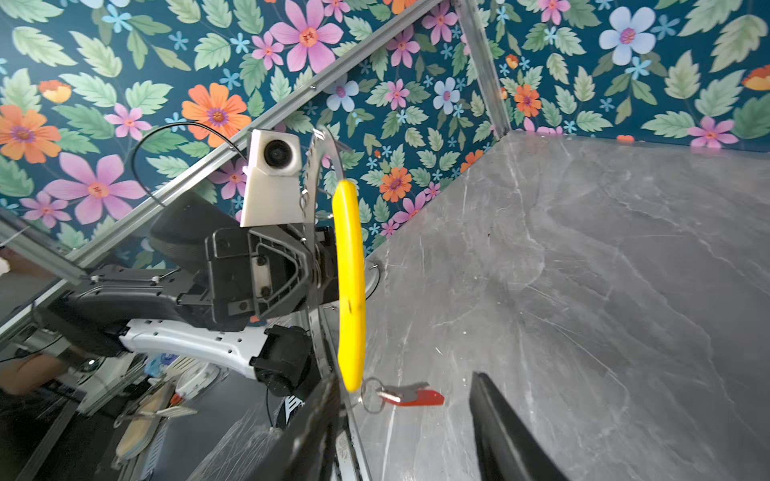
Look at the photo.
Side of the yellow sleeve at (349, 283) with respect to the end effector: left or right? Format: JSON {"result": "left"}
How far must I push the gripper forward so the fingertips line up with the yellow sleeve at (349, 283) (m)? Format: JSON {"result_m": 0.022}
